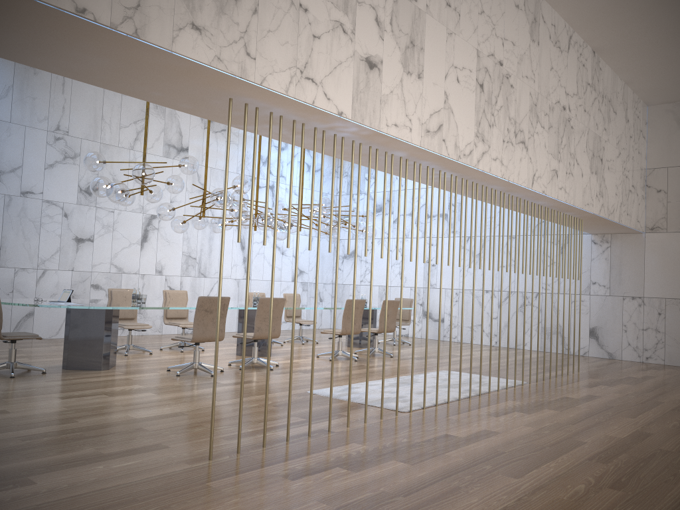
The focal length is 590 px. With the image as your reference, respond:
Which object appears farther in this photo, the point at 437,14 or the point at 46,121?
the point at 46,121

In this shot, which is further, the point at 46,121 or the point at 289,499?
the point at 46,121

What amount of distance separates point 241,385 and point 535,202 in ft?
18.7

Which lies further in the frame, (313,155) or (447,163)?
(447,163)

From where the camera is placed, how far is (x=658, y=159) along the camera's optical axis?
11375 millimetres

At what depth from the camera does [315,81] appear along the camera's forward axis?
4297 mm

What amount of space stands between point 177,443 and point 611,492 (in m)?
2.93

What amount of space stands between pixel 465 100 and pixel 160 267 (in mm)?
8357

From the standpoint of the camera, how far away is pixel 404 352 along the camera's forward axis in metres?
11.2

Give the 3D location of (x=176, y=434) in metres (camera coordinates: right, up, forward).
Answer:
(-1.26, -1.38, 4.52)

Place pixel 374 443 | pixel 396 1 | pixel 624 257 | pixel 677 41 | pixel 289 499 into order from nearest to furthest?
pixel 289 499 → pixel 374 443 → pixel 396 1 → pixel 677 41 → pixel 624 257

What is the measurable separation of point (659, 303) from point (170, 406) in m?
9.55

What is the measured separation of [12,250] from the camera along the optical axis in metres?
10.2

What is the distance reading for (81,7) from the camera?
9.77 ft

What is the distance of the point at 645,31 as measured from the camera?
27.4 feet

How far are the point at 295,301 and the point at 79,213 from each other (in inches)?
318

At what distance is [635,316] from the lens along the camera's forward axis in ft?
37.5

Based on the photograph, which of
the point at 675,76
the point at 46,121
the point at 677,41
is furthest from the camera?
the point at 46,121

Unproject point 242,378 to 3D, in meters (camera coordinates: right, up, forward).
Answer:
(-0.69, -0.87, 4.13)

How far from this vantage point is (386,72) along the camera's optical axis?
4.97 meters

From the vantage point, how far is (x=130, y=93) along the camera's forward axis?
4.20 m

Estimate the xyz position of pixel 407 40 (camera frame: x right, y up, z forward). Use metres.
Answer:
(0.60, 1.90, 5.21)

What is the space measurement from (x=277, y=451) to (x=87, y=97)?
9.36m
